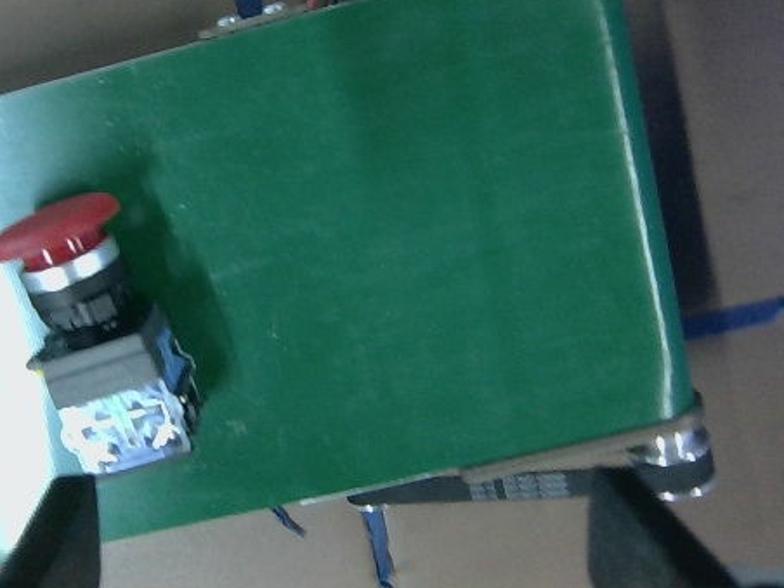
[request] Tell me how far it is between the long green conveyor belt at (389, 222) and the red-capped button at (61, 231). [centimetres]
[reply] 9.8 centimetres
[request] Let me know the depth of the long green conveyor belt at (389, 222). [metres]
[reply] 0.248 metres
